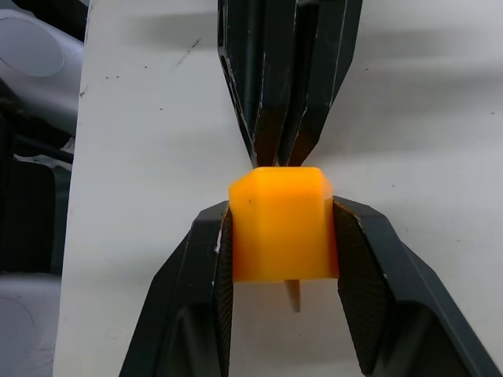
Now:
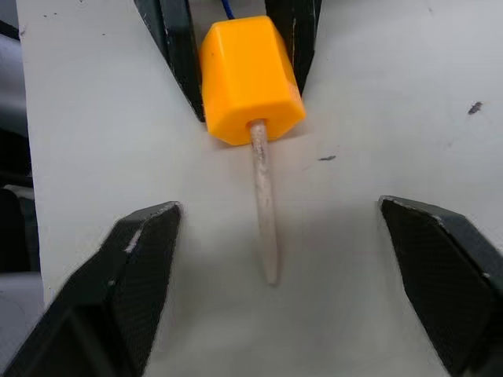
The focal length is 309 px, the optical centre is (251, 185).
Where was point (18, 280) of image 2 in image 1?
[36, 285]
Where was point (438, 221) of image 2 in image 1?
on the gripper
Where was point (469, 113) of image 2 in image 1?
out of view
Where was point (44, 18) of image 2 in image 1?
[105, 80]
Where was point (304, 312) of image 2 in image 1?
out of view
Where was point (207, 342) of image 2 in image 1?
out of view
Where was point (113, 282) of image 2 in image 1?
on the gripper
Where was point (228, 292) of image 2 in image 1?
out of view
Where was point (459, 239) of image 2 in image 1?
on the gripper
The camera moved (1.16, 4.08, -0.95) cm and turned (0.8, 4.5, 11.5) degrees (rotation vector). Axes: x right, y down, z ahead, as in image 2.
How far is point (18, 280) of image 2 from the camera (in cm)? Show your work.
Same point in image 1: (36, 285)
Lens distortion: small
Without the rotation = (36, 285) rotated by (-0.8, -4.5, -11.5) degrees = (24, 342)
Shift in y = 342 − 280 = 62 px
Pixels from centre = 342 − 185 = 157 px
Depth = (focal length × move down − pixels from centre × move ahead) ÷ shift = (309 × 4.08 − 157 × (-0.95)) ÷ 62 = (1260.72 − (-149.15)) ÷ 62 = 1409.87 ÷ 62 = 22.7 cm
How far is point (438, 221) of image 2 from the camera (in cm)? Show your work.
Same point in image 1: it moves with the camera, so can't triangulate
Depth ≈ 7.2 cm
